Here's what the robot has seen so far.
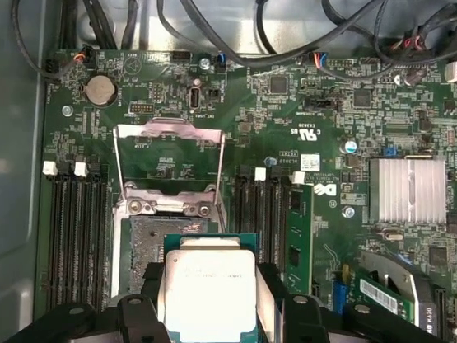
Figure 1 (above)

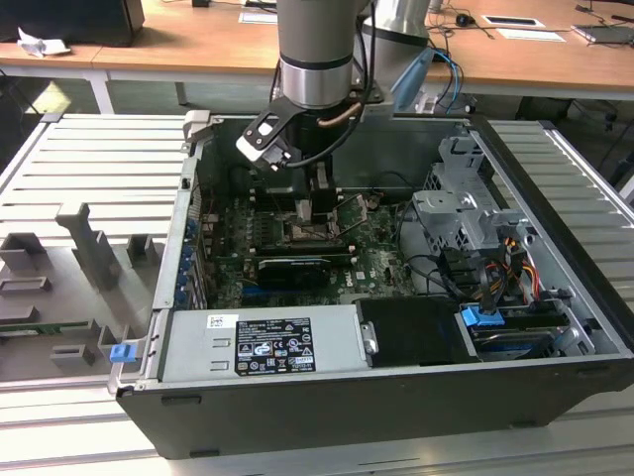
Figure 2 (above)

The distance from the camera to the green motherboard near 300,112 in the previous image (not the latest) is 22.5 centimetres.
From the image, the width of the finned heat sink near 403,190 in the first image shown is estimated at 4.6 centimetres.
